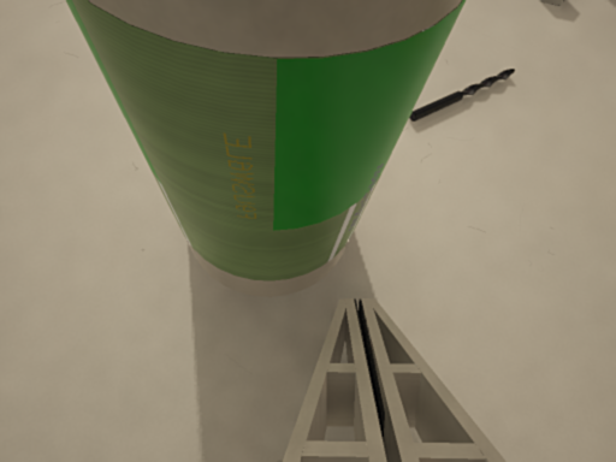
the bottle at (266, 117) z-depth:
3.9 cm
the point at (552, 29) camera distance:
17.2 cm
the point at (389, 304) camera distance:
10.5 cm
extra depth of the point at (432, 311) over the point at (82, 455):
2.3 cm
